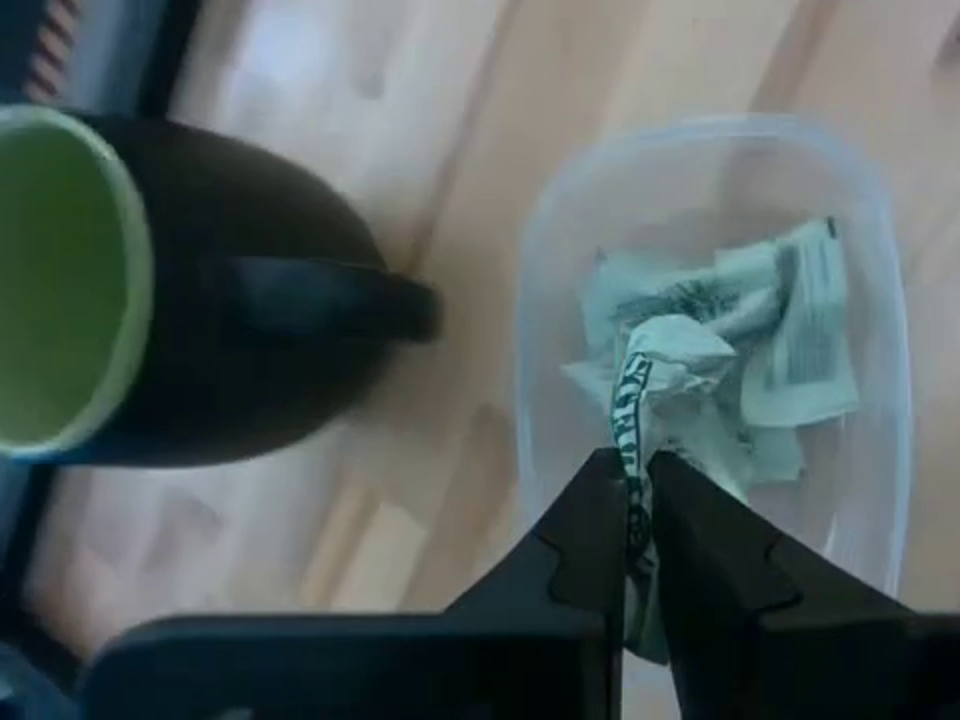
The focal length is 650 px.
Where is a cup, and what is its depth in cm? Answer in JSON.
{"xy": [175, 311], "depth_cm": 14.8}
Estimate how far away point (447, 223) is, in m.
0.237
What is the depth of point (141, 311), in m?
0.144
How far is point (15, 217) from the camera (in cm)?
17.0
